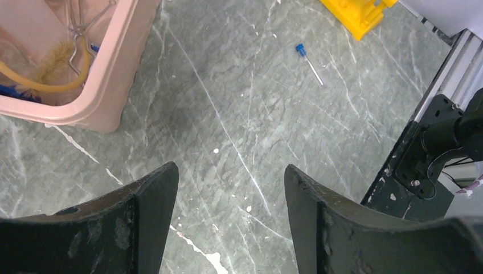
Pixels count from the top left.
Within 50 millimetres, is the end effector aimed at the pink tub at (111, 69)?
no
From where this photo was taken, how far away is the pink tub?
220 millimetres
